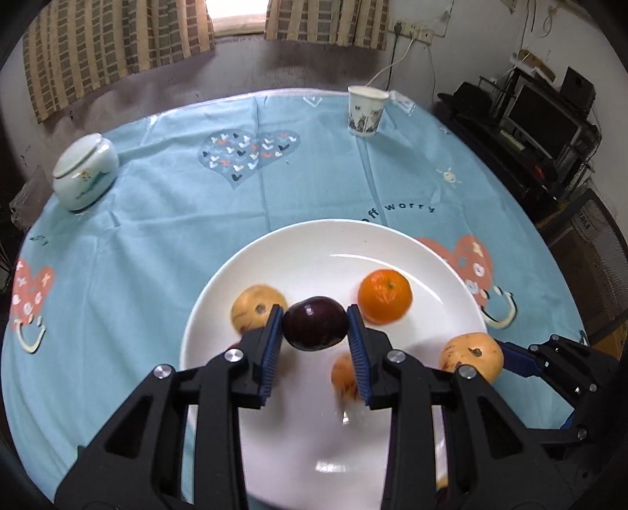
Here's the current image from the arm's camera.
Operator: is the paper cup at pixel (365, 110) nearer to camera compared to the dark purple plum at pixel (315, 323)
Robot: nope
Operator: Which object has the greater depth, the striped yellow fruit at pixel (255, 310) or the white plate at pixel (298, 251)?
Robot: the white plate
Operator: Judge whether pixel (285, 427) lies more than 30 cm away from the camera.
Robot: nope
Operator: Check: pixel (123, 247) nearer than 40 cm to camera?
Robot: yep
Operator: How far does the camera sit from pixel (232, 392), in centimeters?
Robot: 6.5 cm
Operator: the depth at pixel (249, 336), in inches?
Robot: 3.7 in
